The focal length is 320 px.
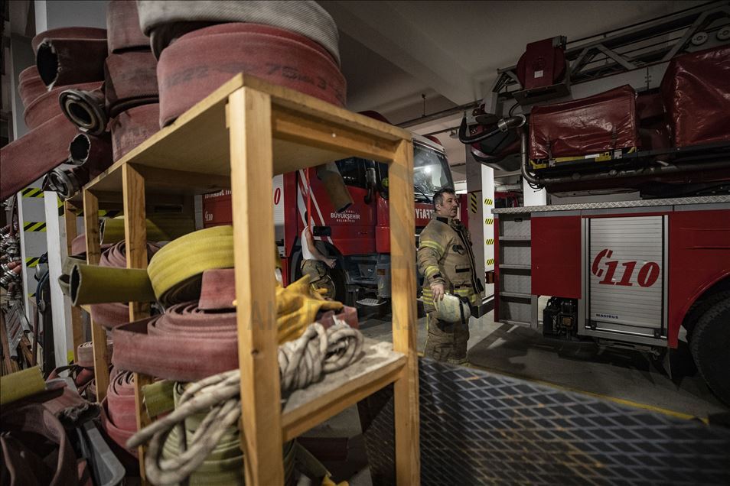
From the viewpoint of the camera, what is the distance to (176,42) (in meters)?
0.76

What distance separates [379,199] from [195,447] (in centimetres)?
417

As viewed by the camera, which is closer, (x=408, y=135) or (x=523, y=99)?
(x=408, y=135)

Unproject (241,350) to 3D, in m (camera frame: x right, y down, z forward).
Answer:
(-0.23, 0.20, 0.60)

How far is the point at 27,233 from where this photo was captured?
12.7 ft

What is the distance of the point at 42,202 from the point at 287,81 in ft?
16.1

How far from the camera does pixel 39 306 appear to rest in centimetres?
284

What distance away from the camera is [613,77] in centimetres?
304

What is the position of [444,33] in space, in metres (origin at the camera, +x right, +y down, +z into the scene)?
(1.22, -3.23, 4.93)

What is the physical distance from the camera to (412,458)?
0.93 m

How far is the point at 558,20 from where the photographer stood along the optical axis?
464 centimetres

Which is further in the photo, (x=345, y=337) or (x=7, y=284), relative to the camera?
(x=7, y=284)

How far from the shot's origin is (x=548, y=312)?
313cm

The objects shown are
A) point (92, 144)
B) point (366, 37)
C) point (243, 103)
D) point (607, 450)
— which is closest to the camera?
point (243, 103)

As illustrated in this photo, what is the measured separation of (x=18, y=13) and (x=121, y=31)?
4584 mm

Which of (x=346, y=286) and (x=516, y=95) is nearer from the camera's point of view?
(x=516, y=95)

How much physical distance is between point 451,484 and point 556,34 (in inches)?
246

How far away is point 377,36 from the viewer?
424 centimetres

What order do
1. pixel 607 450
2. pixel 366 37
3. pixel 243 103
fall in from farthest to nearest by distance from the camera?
pixel 366 37 > pixel 607 450 > pixel 243 103

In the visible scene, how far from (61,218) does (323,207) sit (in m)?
2.36

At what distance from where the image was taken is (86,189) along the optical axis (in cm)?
155

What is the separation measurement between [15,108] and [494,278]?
5.81m

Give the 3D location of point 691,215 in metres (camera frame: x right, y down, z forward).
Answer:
(2.46, -0.21, 2.42)
